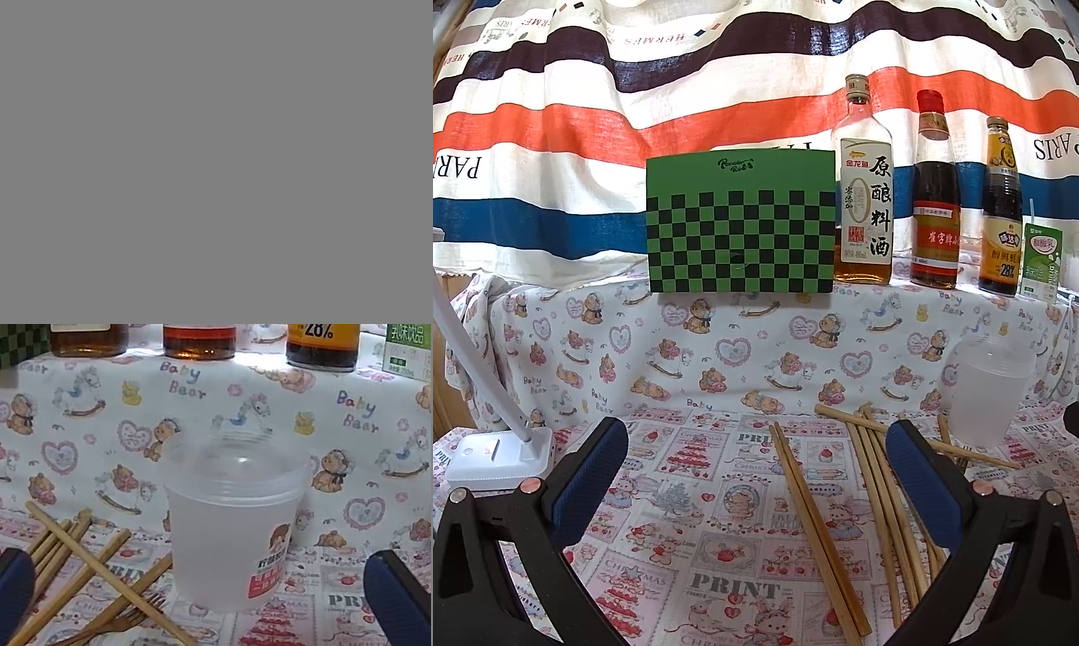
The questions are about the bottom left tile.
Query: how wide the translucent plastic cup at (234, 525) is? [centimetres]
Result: About 7.6 centimetres.
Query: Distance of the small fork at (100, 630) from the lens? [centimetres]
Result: Approximately 21.5 centimetres.
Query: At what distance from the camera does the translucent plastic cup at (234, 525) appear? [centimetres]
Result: About 21.1 centimetres.
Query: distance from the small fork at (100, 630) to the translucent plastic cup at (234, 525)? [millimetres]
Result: Roughly 107 millimetres in a straight line.
